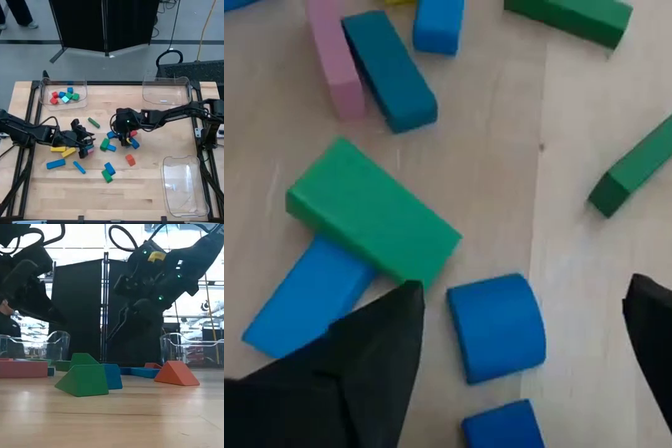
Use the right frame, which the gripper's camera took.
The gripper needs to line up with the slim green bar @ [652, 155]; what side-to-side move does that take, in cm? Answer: Right by 6.6 cm.
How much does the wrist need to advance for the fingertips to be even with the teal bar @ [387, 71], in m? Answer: About 0.116 m.
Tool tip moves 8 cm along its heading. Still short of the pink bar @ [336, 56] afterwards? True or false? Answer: True.
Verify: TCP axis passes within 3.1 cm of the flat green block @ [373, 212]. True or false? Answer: False.
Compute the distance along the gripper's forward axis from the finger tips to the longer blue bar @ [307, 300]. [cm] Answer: About 3.1 cm.
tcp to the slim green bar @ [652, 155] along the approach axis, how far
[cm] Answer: About 9.0 cm.
